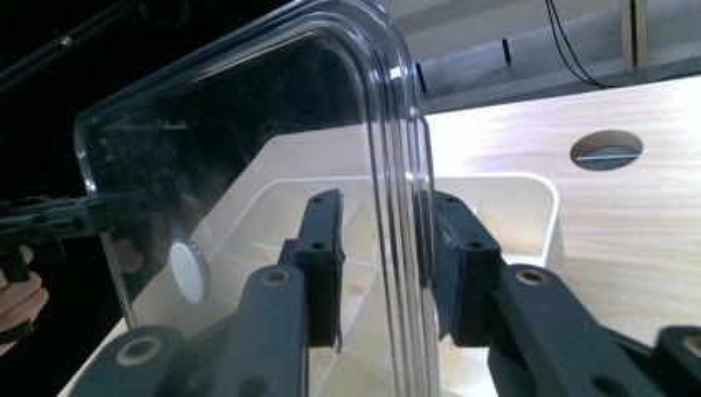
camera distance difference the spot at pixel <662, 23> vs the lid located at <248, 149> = 101.9 cm
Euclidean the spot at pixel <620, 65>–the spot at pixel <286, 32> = 153.7 cm
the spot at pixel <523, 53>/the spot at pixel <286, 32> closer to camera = The spot at pixel <286, 32>
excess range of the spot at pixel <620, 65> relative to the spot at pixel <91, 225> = 97.3 cm
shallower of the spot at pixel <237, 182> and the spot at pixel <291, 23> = The spot at pixel <291, 23>
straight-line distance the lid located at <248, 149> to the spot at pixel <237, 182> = 2.6 cm
